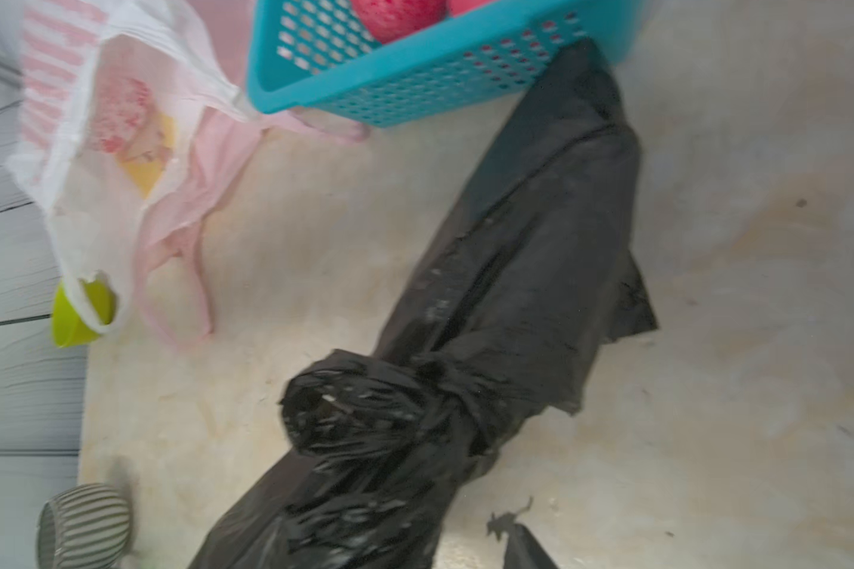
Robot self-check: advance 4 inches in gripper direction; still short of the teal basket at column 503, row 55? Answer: Yes
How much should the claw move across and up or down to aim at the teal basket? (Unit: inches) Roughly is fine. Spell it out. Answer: Right two inches; up four inches
